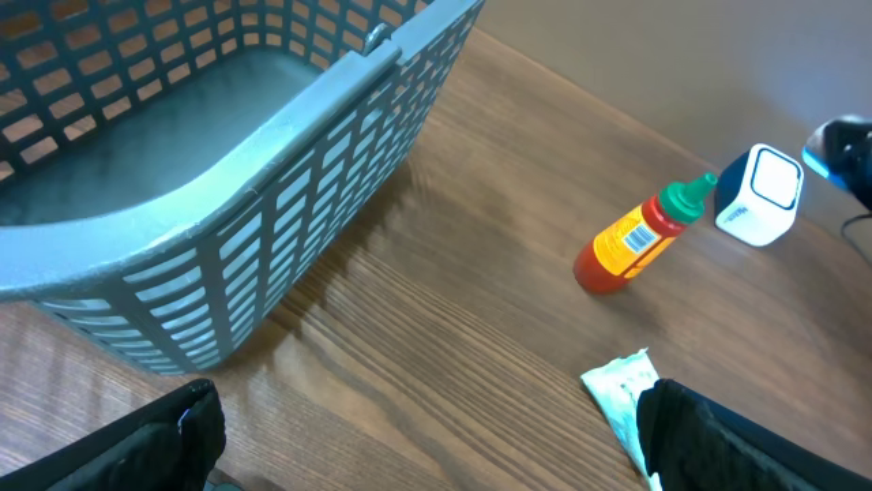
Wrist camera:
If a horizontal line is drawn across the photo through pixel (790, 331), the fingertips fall below it.
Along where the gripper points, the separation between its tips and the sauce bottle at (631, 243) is 33 centimetres.
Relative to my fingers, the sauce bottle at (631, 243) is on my right.
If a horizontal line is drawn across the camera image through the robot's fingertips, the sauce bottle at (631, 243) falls above it.
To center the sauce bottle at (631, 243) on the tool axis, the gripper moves 19 centimetres right and 12 centimetres down.
